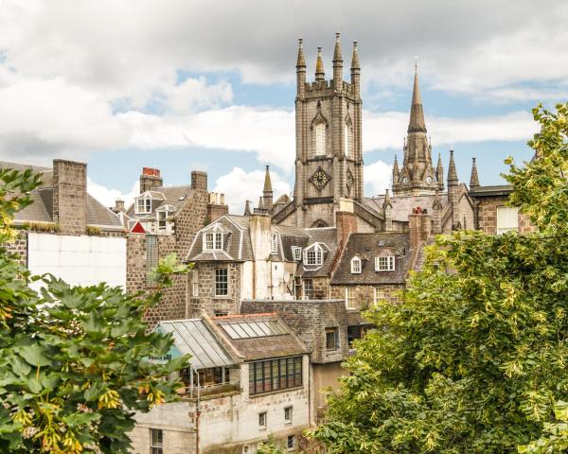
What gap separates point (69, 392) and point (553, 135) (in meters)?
14.8

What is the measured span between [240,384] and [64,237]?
1288 cm

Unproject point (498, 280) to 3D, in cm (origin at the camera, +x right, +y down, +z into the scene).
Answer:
(498, 124, 1766)

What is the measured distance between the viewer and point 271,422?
134ft

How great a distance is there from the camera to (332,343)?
1829 inches

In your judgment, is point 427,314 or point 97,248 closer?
point 427,314

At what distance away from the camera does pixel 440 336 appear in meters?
21.7

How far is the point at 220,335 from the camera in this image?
4031cm

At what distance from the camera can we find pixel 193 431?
35.9 m

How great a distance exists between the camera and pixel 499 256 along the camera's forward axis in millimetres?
18391

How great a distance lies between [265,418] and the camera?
40.6m

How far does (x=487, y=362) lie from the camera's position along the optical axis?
58.3ft

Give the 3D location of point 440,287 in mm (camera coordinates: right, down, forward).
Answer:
(4727, 1814, 22938)

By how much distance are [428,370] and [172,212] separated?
106ft

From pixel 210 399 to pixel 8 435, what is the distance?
29.0 metres

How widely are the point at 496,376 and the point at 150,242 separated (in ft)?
115

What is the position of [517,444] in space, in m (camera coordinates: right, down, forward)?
(4.97, 4.63, 16.20)

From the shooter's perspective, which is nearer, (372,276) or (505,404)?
(505,404)

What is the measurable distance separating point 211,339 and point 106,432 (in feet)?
101

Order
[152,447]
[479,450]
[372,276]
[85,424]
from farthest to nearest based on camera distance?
[372,276] → [152,447] → [479,450] → [85,424]

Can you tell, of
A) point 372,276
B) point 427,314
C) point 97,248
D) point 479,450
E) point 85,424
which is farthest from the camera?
point 372,276

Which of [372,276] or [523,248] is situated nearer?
[523,248]

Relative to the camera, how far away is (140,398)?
9828 millimetres
